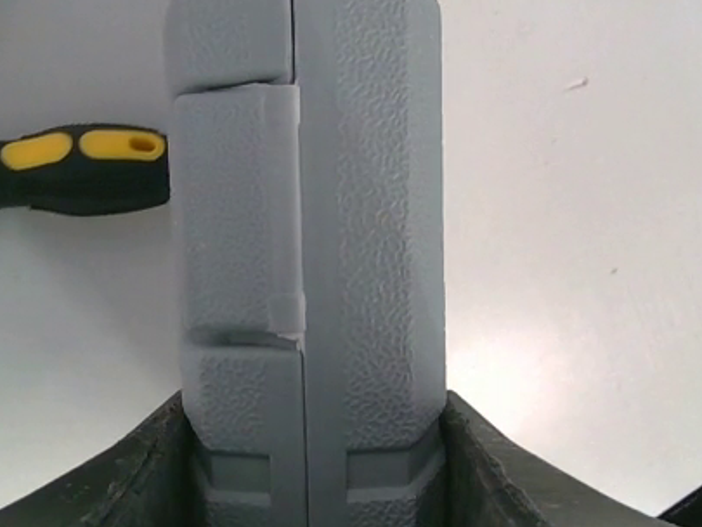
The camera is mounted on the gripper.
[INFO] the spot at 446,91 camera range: 247 millimeters.
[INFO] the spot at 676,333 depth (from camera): 281 millimeters.
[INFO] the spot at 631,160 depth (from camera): 272 millimeters.
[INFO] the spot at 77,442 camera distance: 208 millimeters.
